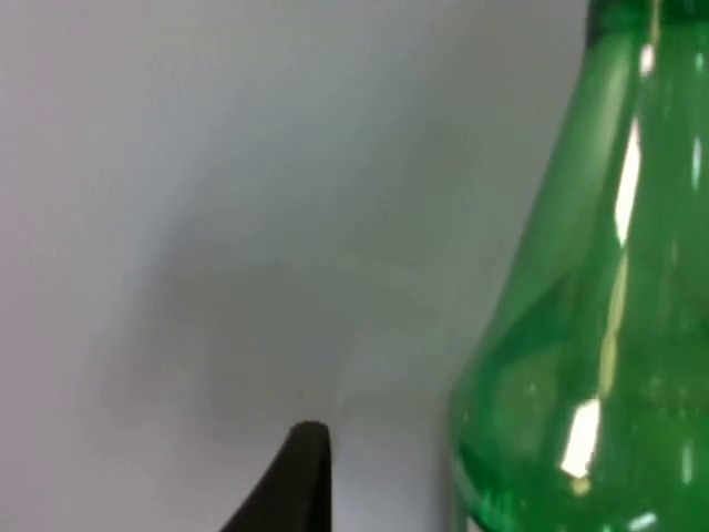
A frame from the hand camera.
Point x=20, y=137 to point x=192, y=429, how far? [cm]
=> Somewhere around 6.3 centimeters.
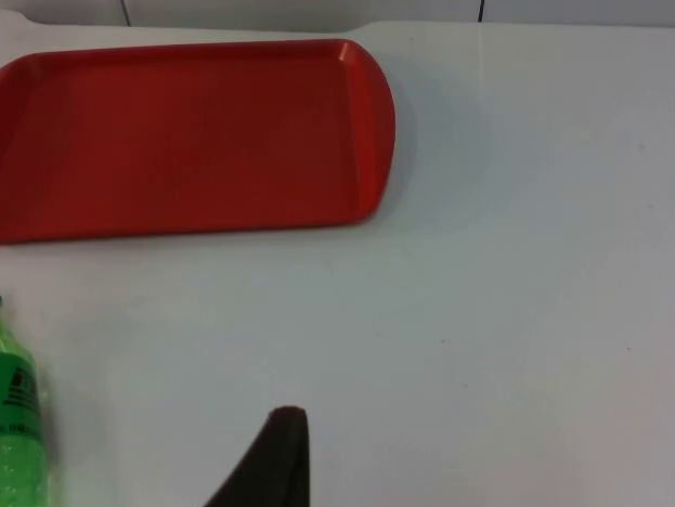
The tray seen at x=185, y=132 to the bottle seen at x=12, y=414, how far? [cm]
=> Somewhere around 31.7 centimeters.
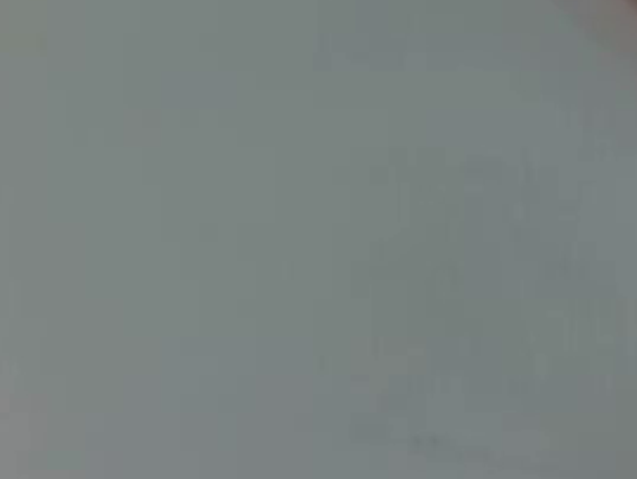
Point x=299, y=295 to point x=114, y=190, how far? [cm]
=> Somewhere around 8.4 centimeters.
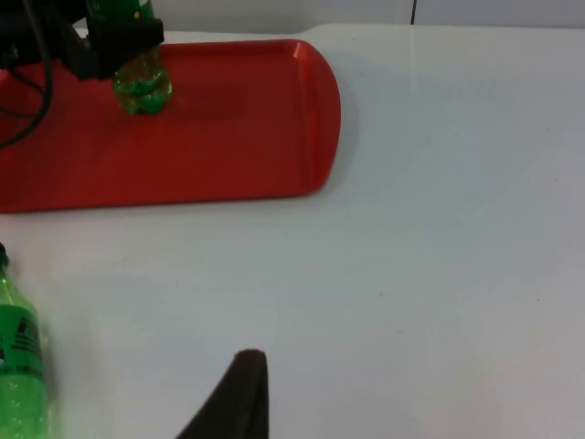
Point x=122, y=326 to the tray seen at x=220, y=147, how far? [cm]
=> Somewhere around 21.7 centimeters.
